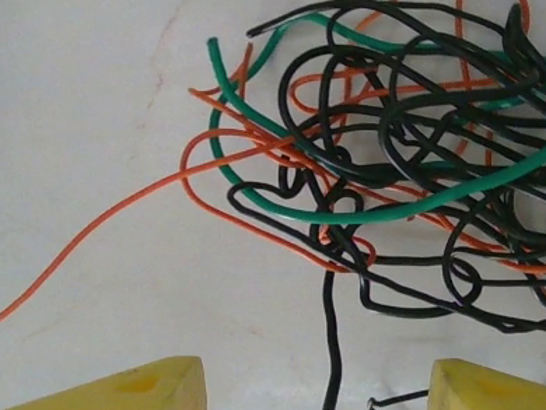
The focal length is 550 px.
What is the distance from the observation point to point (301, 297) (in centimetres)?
19.5

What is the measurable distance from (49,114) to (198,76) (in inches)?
2.74

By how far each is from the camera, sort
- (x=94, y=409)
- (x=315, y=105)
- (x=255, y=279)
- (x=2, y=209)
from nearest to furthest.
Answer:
(x=94, y=409) < (x=315, y=105) < (x=255, y=279) < (x=2, y=209)

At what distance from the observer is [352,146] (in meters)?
0.175

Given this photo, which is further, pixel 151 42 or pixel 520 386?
pixel 151 42

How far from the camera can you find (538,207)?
15.7 centimetres

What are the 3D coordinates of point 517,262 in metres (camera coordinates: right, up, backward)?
(0.069, -0.016, -0.152)

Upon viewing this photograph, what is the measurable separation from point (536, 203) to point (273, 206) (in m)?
0.077

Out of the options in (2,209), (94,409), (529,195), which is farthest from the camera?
(2,209)

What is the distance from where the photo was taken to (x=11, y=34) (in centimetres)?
22.2

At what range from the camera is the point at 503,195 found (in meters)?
0.149

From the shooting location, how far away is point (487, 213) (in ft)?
0.467

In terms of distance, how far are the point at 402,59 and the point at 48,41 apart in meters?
0.140

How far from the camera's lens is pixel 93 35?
0.207 m

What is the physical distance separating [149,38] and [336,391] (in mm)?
140

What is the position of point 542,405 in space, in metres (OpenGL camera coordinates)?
(0.036, -0.027, -0.072)

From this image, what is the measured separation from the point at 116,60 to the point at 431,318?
0.471ft

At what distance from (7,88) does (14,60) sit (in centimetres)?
1.2

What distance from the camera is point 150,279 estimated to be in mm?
220

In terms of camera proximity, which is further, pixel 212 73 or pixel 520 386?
pixel 212 73

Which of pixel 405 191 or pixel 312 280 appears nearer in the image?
pixel 405 191

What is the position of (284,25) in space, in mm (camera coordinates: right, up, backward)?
(4, 58, -176)

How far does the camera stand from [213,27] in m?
0.187
